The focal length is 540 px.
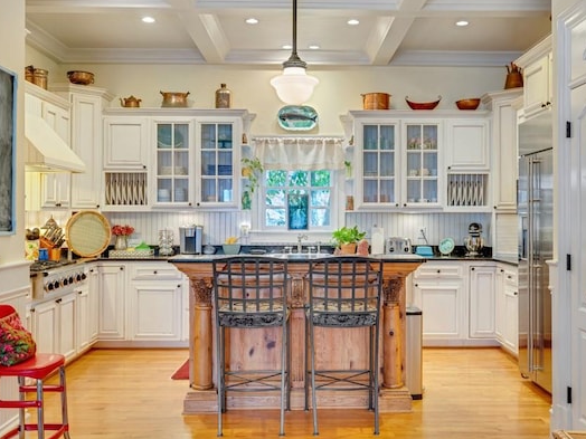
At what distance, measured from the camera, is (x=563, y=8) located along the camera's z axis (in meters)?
3.21

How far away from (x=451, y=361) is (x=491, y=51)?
11.8 feet

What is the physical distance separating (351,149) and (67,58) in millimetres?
3490

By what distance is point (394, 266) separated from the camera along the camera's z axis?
3.78 m

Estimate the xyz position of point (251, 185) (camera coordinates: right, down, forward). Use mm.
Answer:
(-500, -402, 6436)

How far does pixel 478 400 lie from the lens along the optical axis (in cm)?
415

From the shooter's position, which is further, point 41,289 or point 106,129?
point 106,129

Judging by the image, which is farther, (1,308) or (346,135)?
(346,135)

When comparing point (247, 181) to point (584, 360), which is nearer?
point (584, 360)

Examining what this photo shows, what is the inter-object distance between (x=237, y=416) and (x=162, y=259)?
7.98 ft

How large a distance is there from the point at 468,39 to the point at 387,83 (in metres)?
1.09

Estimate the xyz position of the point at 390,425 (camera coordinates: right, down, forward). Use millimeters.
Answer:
(673, 1412, 3660)

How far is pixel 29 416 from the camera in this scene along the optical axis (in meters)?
3.84

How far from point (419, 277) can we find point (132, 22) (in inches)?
157

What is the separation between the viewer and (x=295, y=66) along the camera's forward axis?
4223 mm

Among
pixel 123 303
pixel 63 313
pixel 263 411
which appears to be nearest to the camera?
pixel 263 411

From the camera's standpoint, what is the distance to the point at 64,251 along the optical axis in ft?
18.6

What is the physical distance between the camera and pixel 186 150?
6149mm

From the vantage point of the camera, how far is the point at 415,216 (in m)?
6.44

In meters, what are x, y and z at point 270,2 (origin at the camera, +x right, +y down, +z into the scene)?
(-0.20, -1.86, 4.59)

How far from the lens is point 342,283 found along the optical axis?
12.7 feet

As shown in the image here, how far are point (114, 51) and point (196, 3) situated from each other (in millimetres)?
2224

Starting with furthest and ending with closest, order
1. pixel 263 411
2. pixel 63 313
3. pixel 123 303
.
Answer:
pixel 123 303 → pixel 63 313 → pixel 263 411
